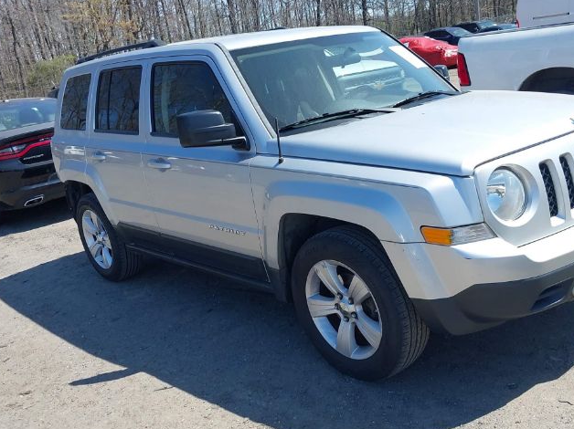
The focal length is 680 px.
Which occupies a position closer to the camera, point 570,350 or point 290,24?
point 570,350

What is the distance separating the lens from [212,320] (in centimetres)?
508

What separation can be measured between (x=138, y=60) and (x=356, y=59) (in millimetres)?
1672

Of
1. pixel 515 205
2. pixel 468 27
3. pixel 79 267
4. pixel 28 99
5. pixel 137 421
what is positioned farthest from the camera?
pixel 468 27

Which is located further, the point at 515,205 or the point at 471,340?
the point at 471,340

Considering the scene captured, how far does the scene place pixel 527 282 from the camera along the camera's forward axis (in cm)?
312

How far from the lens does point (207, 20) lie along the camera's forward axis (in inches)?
1348

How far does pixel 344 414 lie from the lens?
356cm

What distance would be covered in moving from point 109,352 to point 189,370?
795mm

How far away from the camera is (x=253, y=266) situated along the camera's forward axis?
433 cm

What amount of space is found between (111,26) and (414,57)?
2482cm

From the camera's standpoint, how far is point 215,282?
232 inches

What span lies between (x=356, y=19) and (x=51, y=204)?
107 feet

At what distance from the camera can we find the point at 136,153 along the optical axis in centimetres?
514

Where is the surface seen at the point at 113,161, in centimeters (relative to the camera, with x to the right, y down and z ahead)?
(-138, -42, 548)

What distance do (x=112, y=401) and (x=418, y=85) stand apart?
9.67 feet

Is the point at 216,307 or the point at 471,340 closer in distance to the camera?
the point at 471,340

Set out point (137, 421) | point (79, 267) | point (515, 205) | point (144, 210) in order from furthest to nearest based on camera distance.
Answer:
point (79, 267)
point (144, 210)
point (137, 421)
point (515, 205)

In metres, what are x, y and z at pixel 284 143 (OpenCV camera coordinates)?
(-0.01, -0.41, 3.96)

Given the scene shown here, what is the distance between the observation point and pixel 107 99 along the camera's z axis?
5.68 meters

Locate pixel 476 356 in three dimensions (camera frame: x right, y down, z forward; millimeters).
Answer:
(1111, 833, 3927)

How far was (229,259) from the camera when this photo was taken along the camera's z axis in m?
4.51

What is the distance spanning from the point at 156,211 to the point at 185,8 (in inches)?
1202
